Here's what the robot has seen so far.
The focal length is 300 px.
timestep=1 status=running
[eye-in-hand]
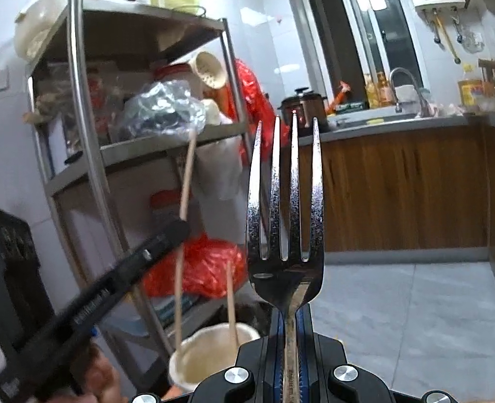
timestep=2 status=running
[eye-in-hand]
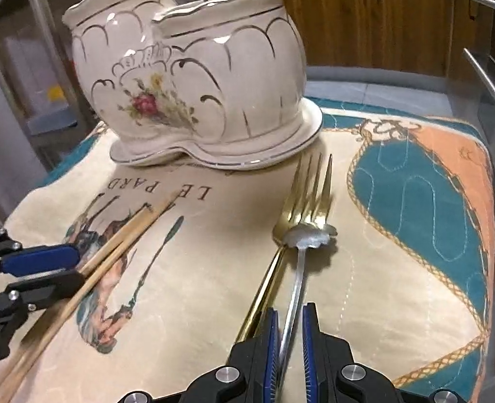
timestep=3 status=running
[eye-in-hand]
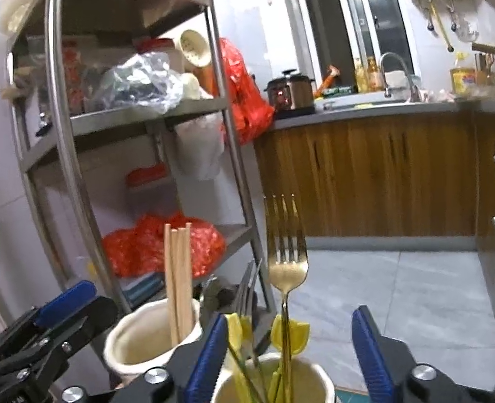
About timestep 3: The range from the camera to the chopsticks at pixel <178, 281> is 21 cm.
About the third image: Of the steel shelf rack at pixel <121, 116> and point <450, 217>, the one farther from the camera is point <450, 217>.
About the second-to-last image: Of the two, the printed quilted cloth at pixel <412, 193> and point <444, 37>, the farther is point <444, 37>.
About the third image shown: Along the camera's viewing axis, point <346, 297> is 121 cm out.
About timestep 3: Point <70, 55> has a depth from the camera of 60 cm.
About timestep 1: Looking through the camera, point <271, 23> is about 192 cm away.
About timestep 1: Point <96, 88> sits 68 cm from the camera.
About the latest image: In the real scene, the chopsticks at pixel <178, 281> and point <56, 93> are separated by 48 cm, point to point.
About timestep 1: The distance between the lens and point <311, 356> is 8 cm.
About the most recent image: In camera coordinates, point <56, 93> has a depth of 46 cm.
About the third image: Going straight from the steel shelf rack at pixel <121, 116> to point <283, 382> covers 59 cm.
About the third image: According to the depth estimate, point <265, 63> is 192 cm from the camera.
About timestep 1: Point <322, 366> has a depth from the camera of 8 cm.
